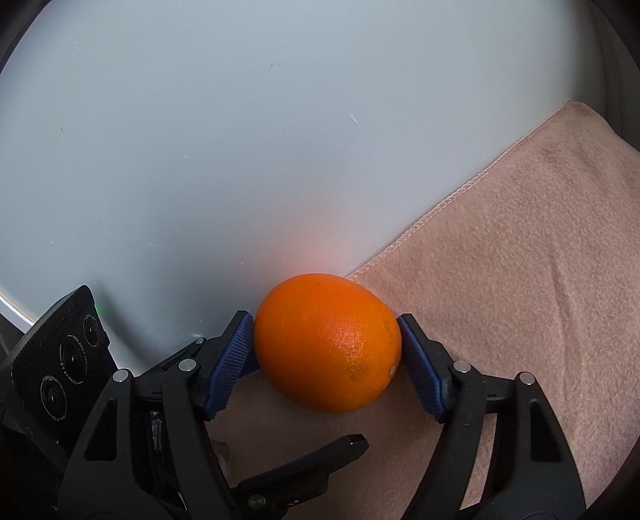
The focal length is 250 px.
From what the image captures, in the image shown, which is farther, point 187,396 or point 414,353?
point 414,353

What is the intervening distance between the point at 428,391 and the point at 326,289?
5.6 centimetres

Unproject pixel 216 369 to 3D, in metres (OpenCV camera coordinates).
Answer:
(-0.036, 0.040, 0.071)

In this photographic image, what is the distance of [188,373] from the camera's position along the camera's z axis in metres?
0.07

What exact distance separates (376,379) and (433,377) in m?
0.03

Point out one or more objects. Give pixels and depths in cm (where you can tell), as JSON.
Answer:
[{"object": "orange", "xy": [326, 342], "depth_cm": 8.7}, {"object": "beige cloth", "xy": [520, 279]}, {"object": "white wall", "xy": [240, 139]}]

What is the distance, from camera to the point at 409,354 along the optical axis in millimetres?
93

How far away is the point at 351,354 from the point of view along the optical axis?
0.09m

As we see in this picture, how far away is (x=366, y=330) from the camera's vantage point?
9.1 centimetres

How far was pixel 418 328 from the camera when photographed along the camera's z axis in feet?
0.32

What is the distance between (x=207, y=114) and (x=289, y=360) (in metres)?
0.11

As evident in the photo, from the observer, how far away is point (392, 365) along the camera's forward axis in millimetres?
92

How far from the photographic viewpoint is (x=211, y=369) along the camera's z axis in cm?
7.1

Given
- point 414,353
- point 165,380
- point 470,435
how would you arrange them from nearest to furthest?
1. point 470,435
2. point 165,380
3. point 414,353

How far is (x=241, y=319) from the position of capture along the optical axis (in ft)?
0.34

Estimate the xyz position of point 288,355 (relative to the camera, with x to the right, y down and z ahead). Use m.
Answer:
(-0.013, 0.040, 0.089)

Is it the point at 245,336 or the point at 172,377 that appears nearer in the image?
the point at 172,377
